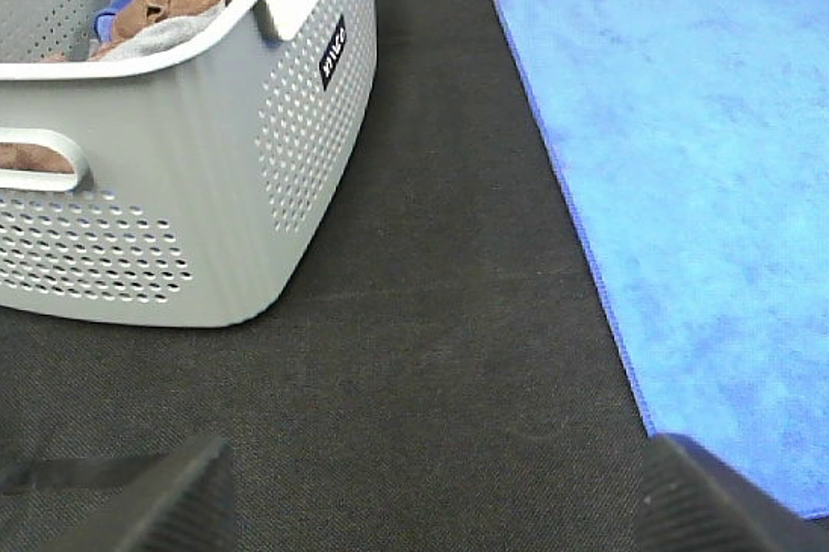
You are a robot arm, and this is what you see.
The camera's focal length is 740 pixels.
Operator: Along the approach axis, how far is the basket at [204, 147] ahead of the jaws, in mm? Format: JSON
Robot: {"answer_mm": 248}
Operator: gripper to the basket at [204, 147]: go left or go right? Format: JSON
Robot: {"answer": "left"}
